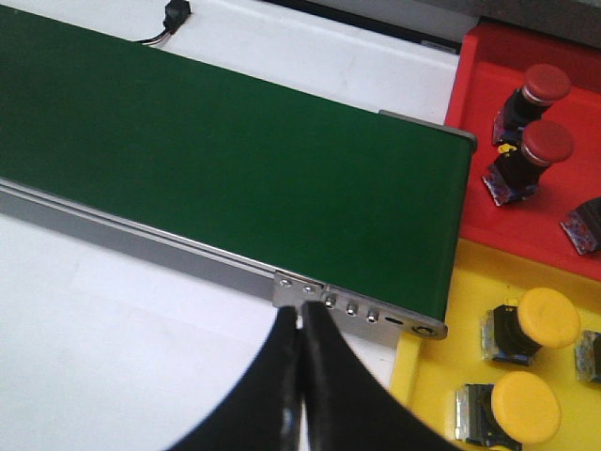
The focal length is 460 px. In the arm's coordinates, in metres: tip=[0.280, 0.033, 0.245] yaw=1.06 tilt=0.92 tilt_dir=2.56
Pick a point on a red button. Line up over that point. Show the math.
Red button: at (547, 140)
Where the gripper would land: (279, 444)
Gap right in the picture ≈ 0.195 m
Gap up in the picture ≈ 0.194 m
Picture right, in the arm's axes = (cos(yaw), sin(yaw)) = (cos(1.06), sin(1.06)) = (0.489, 0.872)
Picture up, in the arm's axes = (-sin(yaw), cos(yaw)) = (-0.872, 0.489)
Move = gap right × picture right + gap up × picture up = 0.195 × (0.489, 0.872) + 0.194 × (-0.872, 0.489) = (-0.074, 0.265) m
Target = tip + move = (0.280, 0.033) + (-0.074, 0.265) = (0.206, 0.298) m
Length of the move = √((-0.074)² + 0.265²) = 0.275 m
Lined up before moving (within 0.02 m)? 0.275 ≥ 0.02, so no
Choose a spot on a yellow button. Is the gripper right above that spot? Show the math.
Yellow button: at (527, 411)
Where the gripper would land: (279, 444)
Gap right in the picture ≈ 0.134 m
Gap up in the picture ≈ 0.009 m
Picture right, in the arm's axes = (cos(yaw), sin(yaw)) = (cos(1.06), sin(1.06)) = (0.489, 0.872)
Picture up, in the arm's axes = (-sin(yaw), cos(yaw)) = (-0.872, 0.489)
Move = gap right × picture right + gap up × picture up = 0.134 × (0.489, 0.872) + 0.009 × (-0.872, 0.489) = (0.058, 0.121) m
Target = tip + move = (0.280, 0.033) + (0.058, 0.121) = (0.338, 0.154) m
Length of the move = √(0.058² + 0.121²) = 0.134 m
Lined up (within 0.02 m)? 0.134 ≥ 0.02, so no
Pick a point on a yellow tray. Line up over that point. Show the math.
Yellow tray: at (433, 368)
Where the gripper would land: (279, 444)
Gap right in the picture ≈ 0.111 m
Gap up in the picture ≈ 0.049 m
Picture right, in the arm's axes = (cos(yaw), sin(yaw)) = (cos(1.06), sin(1.06)) = (0.489, 0.872)
Picture up, in the arm's axes = (-sin(yaw), cos(yaw)) = (-0.872, 0.489)
Move = gap right × picture right + gap up × picture up = 0.111 × (0.489, 0.872) + 0.049 × (-0.872, 0.489) = (0.012, 0.121) m
Target = tip + move = (0.280, 0.033) + (0.012, 0.121) = (0.292, 0.154) m
Length of the move = √(0.012² + 0.121²) = 0.122 m
Lined up before moving (within 0.02 m)? 0.122 ≥ 0.02, so no
